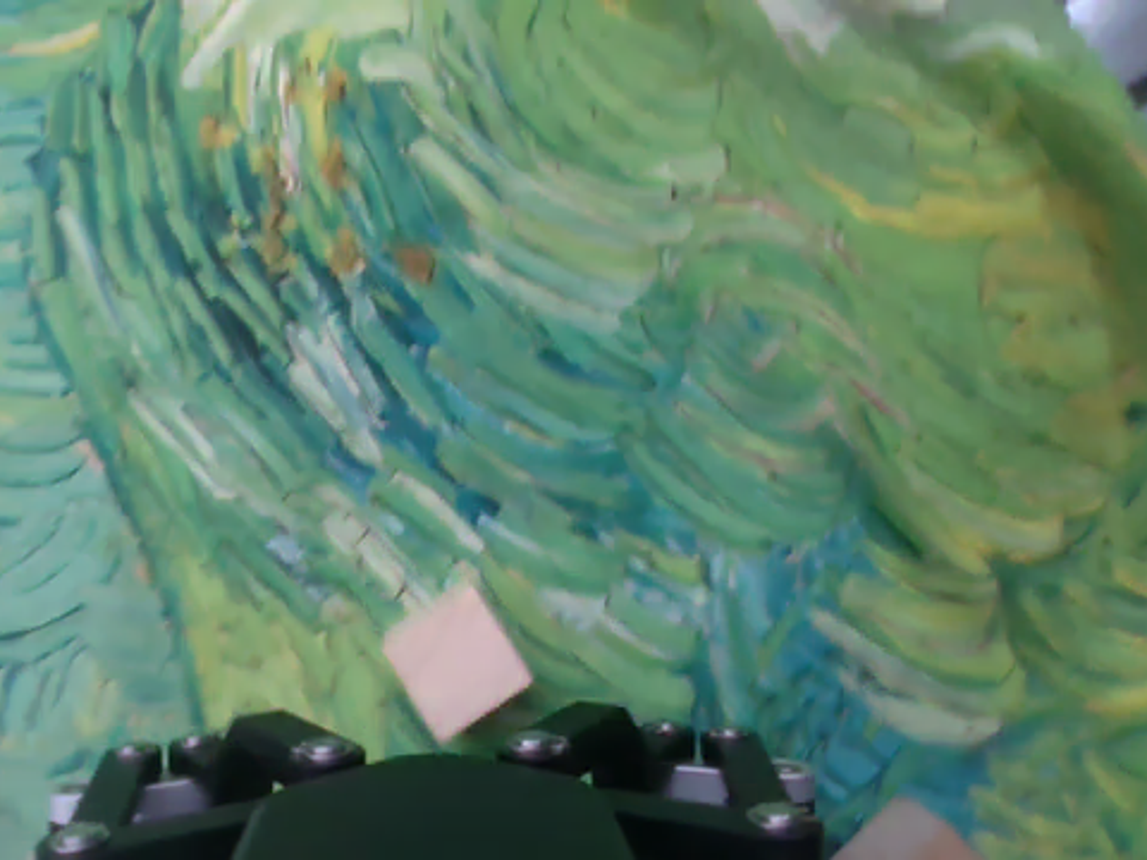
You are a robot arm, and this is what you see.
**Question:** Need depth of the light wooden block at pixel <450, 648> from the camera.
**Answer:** 28.8 centimeters

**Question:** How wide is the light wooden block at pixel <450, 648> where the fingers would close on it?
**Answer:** 3.0 centimeters

